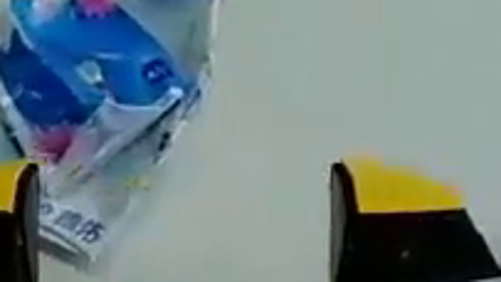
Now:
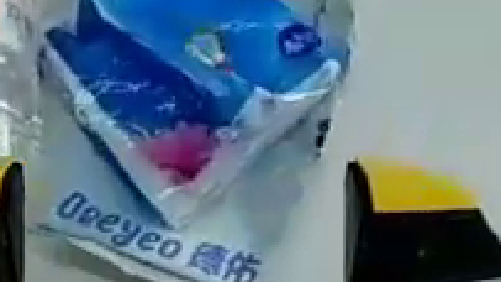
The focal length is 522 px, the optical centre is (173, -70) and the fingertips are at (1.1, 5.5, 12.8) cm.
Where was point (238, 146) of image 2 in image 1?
[93, 141]
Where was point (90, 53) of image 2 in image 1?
[14, 68]
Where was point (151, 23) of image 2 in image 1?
[55, 50]
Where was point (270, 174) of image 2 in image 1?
[123, 166]
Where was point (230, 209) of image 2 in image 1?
[88, 188]
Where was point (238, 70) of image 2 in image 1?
[110, 89]
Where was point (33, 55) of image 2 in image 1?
out of view
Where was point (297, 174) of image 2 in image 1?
[141, 169]
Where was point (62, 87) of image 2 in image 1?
out of view
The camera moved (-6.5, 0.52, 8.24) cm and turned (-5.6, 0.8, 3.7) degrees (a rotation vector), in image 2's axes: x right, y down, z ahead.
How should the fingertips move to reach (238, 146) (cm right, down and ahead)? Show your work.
Match in image 1: (93, 141)
Lens distortion: noticeable, but triangulation still works here
Without the rotation = (93, 141) rotated by (5.6, -0.8, -3.7) degrees = (100, 89)
Parallax in x = 100 − 238 = -138 px
Pixels from centre = 100 − 173 = -73 px
Depth = (focal length × move right − pixels from centre × move ahead) / parallax = (522 × (-6.5) − (-73) × 8.24) / (-138) = (-3393 − (-601.52)) / (-138) = -2791.48 / (-138) = 20.2 cm
Right of the camera ≈ 2.7 cm
Down from the camera ≈ 8.9 cm
Offset = (right, down, depth) − fingertips = (2.7, 8.9, 20.2) − (1.1, 5.5, 12.8) = (1.6, 3.4, 7.4) cm
Would the fingertips close on that exact spot? no
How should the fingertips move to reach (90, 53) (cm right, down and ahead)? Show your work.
Match in image 1: (14, 68)
Lens distortion: too large to triangulate
Depth by eye ≈ 25.7 cm
Right of the camera ≈ -4.2 cm
Down from the camera ≈ 6.2 cm
Offset = (right, down, depth) − fingertips = (-4.2, 6.2, 25.7) − (1.1, 5.5, 12.8) = (-5.3, 0.7, 12.9) cm
Would the fingertips close on that exact spot? no
